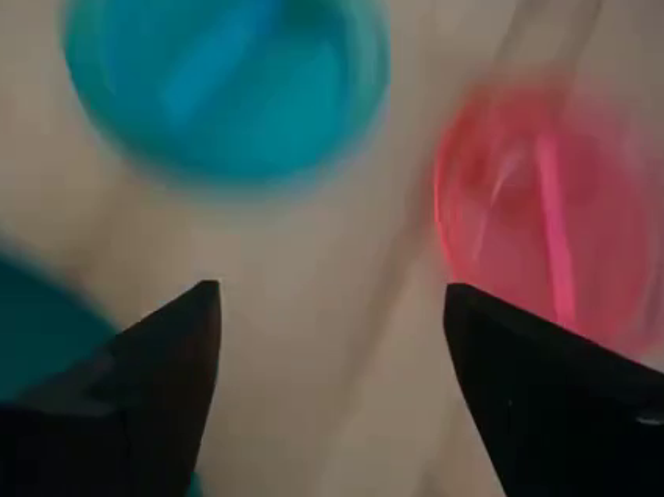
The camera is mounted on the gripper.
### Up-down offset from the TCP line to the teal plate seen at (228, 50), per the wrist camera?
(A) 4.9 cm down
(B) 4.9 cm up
(B) 4.9 cm up

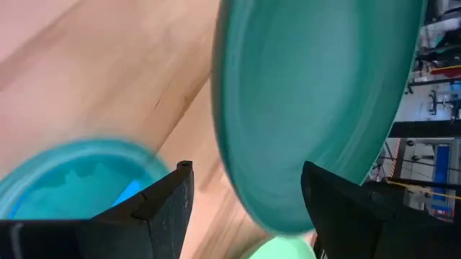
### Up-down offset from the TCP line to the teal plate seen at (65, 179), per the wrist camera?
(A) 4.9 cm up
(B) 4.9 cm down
(B) 4.9 cm down

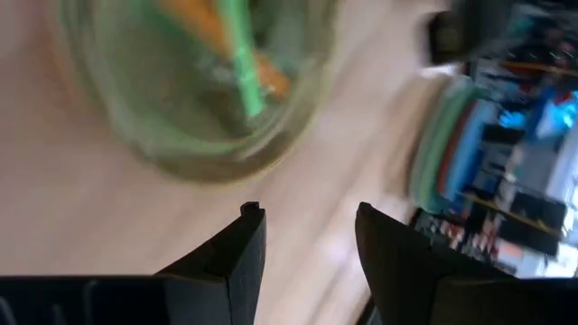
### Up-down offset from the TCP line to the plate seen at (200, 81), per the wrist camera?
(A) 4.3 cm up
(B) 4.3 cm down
(A) 4.3 cm up

